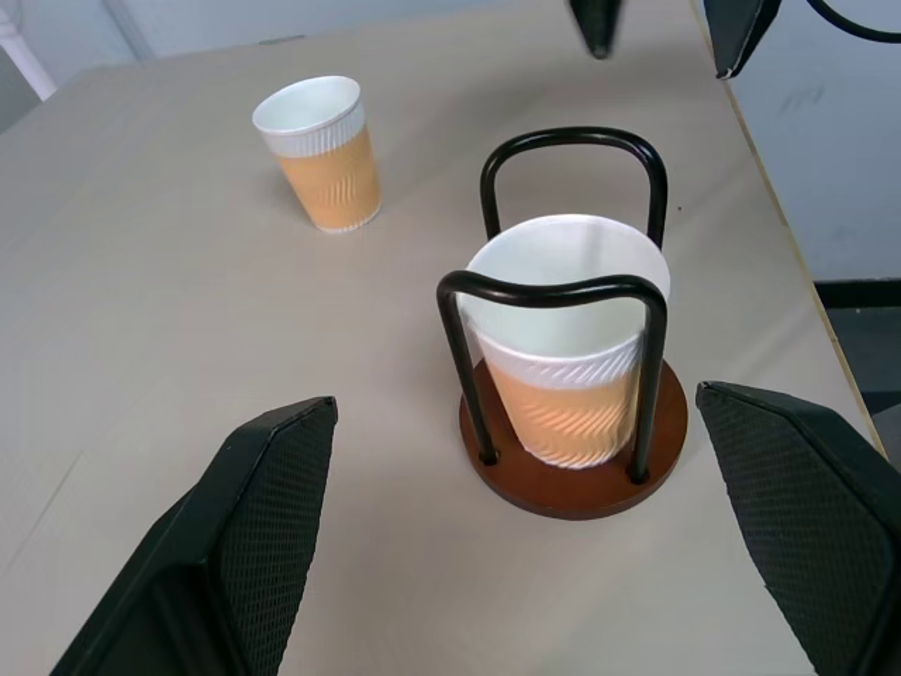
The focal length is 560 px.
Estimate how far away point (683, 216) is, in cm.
33.9
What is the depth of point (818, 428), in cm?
7.4
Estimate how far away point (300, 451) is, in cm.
8.6
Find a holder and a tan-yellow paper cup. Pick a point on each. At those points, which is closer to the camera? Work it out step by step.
Holder: at (542, 489), depth ≈ 23.7 cm
Tan-yellow paper cup: at (299, 140), depth ≈ 33.2 cm
Comparison: 23.7 < 33.2
Answer: holder
